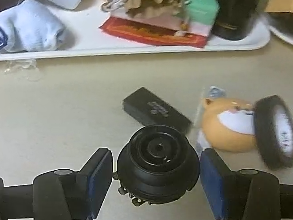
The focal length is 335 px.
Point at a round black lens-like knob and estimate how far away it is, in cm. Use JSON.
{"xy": [159, 168], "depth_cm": 14.0}
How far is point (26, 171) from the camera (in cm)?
27.6
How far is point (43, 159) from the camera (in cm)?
28.8
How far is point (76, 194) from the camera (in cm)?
10.3
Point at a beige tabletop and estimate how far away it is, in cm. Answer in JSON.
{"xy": [52, 114], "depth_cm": 32.9}
